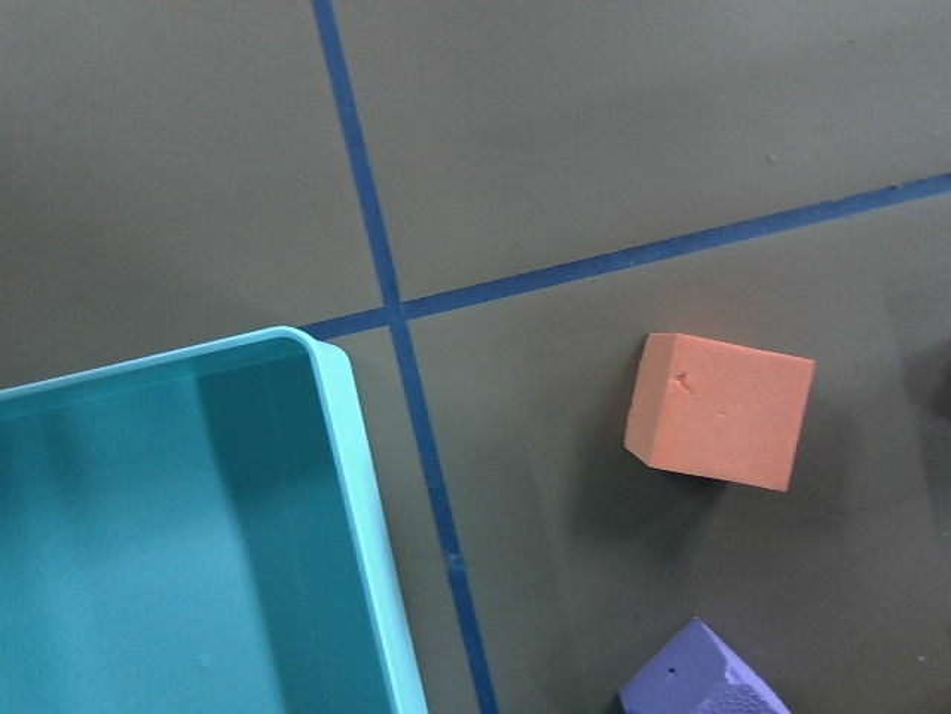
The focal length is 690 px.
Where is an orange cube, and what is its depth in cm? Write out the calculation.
Position in the image: (718, 408)
Edges: (634, 393), (800, 427)
Size in pixels = √((800 − 634)² + (427 − 393)²) = 169 px
True size ≈ 7.8 cm
Distance = focal length × true size / size in pixels = 690 × 7.8 / 169 = 31.8 cm
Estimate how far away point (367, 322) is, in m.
0.363
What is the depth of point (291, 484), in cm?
36.6
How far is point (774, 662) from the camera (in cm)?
37.5
